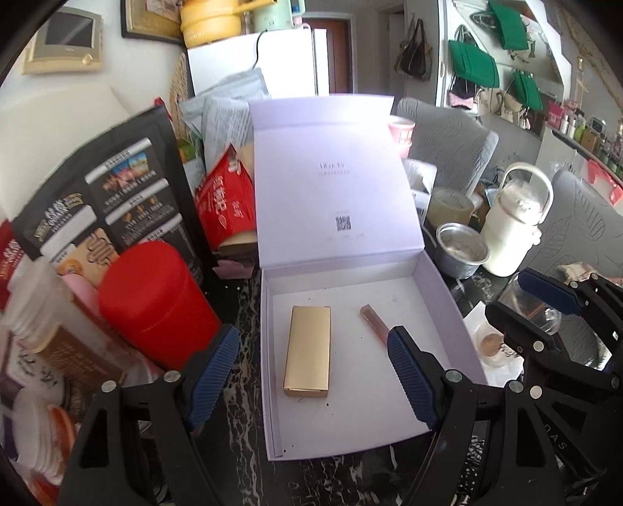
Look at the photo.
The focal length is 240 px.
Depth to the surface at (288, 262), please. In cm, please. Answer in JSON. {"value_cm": 29.5}
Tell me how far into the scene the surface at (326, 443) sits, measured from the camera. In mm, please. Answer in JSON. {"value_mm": 194}
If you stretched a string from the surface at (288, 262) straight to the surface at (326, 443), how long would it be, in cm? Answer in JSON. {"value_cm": 21.6}
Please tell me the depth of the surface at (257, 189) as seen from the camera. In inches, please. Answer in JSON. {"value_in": 12.2}
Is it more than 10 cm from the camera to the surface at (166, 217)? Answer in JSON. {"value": true}
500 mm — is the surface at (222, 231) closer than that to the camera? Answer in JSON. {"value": true}
